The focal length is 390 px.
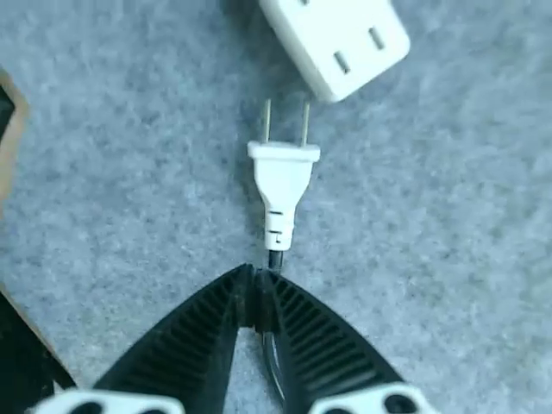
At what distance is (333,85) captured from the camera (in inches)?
4.48

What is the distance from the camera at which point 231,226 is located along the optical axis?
0.475 feet

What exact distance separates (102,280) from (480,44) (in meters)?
0.159

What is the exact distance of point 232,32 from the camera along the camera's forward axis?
128mm

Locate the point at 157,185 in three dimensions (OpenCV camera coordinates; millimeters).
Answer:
(-46, -8, 140)

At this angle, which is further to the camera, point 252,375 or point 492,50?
point 252,375

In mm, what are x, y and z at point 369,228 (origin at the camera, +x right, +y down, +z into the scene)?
(31, 8, 145)

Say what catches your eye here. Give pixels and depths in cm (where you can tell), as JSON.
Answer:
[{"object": "white plug", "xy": [284, 177], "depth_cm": 13.0}, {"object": "outlet socket", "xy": [332, 39], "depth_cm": 11.0}, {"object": "black cord", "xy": [274, 259]}]

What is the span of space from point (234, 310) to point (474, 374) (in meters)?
0.116

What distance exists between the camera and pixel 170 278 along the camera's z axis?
15.0cm

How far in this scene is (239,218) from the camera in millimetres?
144

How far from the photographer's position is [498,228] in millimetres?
147

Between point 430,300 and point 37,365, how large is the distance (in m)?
0.160

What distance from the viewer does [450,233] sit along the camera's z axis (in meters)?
0.147

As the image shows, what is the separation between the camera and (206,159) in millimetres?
138

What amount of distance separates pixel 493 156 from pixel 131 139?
0.128 metres

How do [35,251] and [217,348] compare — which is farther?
[35,251]
